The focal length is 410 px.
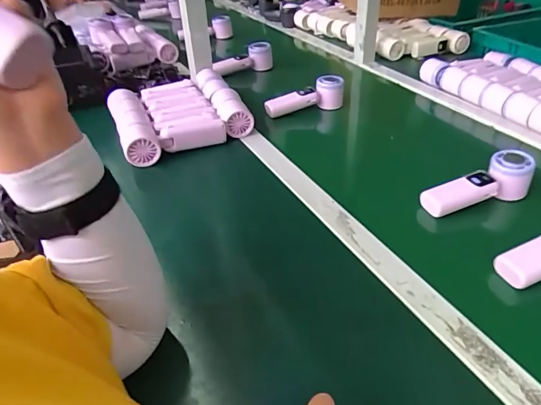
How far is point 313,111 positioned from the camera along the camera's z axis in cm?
87.4

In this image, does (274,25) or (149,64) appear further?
(274,25)

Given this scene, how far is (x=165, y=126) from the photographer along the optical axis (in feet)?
2.341

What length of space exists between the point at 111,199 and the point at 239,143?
0.427 metres

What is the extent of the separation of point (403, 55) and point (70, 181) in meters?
1.024

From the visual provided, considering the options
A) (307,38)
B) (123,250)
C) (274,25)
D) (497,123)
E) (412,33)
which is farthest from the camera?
(274,25)

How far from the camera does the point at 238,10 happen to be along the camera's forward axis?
178.0 centimetres

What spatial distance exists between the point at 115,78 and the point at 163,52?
7.34 inches

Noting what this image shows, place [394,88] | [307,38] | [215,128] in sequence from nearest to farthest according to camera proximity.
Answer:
[215,128] < [394,88] < [307,38]

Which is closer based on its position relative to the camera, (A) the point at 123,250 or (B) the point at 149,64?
(A) the point at 123,250

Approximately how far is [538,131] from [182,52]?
1070 mm

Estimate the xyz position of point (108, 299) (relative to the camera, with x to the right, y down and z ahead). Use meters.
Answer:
(-0.127, 0.077, 0.339)

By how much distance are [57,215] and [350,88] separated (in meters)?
0.999

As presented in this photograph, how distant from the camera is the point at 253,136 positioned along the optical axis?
77.3 cm

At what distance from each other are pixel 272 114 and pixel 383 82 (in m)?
0.377

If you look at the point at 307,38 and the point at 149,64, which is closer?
the point at 149,64

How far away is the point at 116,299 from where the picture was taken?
1.119 ft

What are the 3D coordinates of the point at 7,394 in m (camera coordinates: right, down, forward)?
(-0.134, 0.099, 0.224)

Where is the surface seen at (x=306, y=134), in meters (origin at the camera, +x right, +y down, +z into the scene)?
(0.079, -0.149, 0.899)

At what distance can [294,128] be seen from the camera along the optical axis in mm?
891

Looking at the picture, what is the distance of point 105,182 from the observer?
33.0 centimetres

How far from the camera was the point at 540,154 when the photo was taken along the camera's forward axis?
70.8cm

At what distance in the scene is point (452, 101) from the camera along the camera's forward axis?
2.864ft
